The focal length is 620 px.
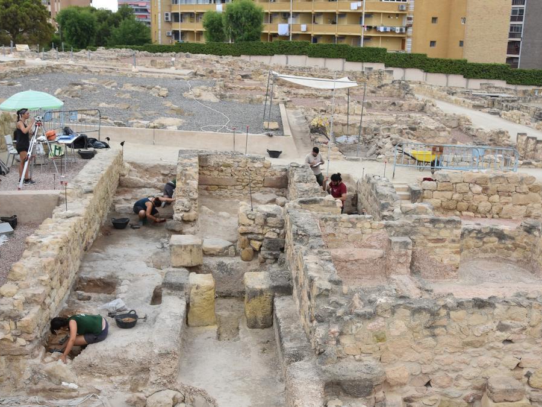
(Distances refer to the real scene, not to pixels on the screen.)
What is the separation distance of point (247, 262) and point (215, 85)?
22.6 m

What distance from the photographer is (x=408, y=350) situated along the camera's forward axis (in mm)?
6613

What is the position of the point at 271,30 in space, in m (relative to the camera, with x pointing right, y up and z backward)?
(0.05, 17.86, -64.09)

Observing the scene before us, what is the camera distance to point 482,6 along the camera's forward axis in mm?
57514

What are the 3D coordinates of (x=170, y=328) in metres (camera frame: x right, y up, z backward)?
(-1.28, -1.60, -8.02)

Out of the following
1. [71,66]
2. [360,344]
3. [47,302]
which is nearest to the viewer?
[360,344]

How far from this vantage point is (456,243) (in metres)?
10.4

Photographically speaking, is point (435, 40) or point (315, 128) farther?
point (435, 40)

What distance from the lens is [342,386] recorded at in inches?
249

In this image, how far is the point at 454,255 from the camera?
10.4m

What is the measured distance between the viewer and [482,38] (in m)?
58.1

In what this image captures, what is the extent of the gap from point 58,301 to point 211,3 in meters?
64.9

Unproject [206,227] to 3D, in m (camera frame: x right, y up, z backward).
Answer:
(-1.31, -0.49, -12.63)

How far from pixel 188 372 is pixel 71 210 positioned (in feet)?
12.3

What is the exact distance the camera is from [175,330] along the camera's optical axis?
7.99 meters

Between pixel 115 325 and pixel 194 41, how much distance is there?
6674 cm

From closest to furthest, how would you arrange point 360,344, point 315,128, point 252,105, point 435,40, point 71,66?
point 360,344 → point 315,128 → point 252,105 → point 71,66 → point 435,40

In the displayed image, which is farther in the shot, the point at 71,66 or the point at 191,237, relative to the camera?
the point at 71,66

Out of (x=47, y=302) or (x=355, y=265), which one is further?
(x=355, y=265)

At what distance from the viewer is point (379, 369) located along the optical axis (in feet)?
21.1

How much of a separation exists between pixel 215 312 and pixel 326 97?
25.7m

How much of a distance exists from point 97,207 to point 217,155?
13.5ft

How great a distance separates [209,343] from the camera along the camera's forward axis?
28.3 feet
